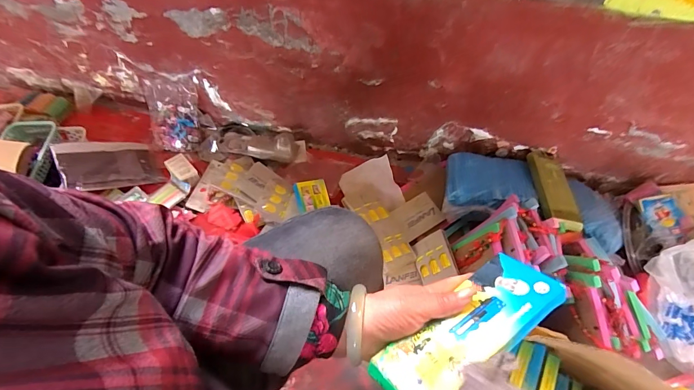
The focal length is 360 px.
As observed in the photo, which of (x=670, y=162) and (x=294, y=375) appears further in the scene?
(x=670, y=162)

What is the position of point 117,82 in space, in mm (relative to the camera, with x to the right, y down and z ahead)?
(-678, -334, 1062)

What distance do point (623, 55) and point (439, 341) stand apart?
68.3 centimetres

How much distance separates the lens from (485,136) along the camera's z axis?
2.986 feet

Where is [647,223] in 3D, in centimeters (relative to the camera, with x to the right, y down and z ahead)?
(69.9, 6.6, 83.6)

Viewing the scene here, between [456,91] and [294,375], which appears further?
[456,91]

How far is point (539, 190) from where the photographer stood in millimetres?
865

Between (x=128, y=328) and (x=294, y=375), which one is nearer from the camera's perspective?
(x=128, y=328)

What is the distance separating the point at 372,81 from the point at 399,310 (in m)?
0.634

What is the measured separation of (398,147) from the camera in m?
1.018

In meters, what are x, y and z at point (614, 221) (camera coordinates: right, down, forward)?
(0.613, 0.061, 0.824)

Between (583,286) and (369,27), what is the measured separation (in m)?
0.628

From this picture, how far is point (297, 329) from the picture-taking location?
321mm

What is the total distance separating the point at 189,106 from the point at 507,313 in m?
1.009

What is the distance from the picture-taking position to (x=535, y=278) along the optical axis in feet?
1.128

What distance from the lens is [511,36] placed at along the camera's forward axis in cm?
68.2

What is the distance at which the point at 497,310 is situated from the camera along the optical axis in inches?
12.83

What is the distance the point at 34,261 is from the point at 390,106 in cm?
81.1

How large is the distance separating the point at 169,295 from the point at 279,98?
2.467ft

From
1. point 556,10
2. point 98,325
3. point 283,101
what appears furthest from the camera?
point 283,101

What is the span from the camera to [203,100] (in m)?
1.037

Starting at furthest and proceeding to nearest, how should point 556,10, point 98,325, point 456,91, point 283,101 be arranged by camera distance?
point 283,101 → point 456,91 → point 556,10 → point 98,325

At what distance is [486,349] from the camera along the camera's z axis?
29.8cm
